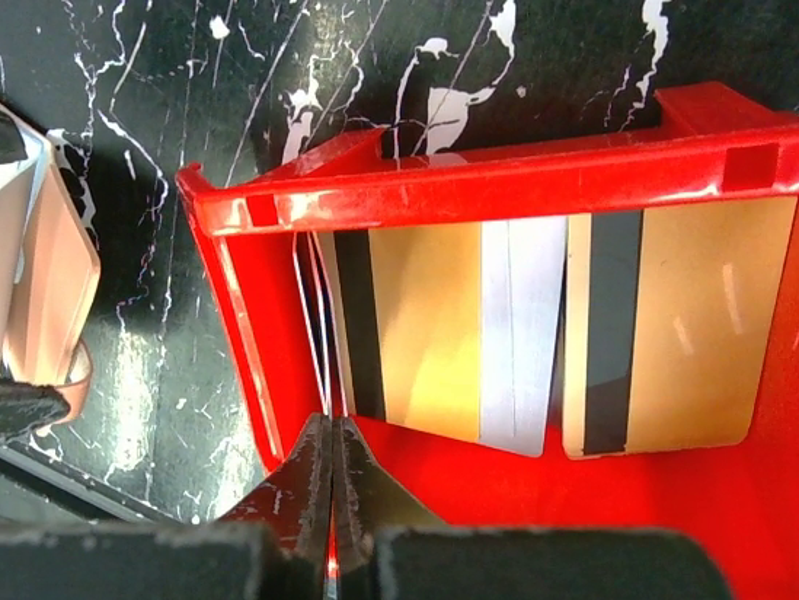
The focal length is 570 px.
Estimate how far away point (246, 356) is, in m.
0.193
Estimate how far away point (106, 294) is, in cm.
26.1
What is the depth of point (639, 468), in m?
0.179
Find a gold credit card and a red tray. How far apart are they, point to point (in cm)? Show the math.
Gold credit card: pixel (673, 284), depth: about 14.9 cm
Red tray: pixel (718, 146), depth: about 9.0 cm
Gap across the image: about 3.1 cm
Depth gap = 14.9 - 9.0 = 5.9 cm
Distance = sqrt(gap across the image^2 + depth gap^2) = sqrt(3.1^2 + 5.9^2) = 6.7 cm
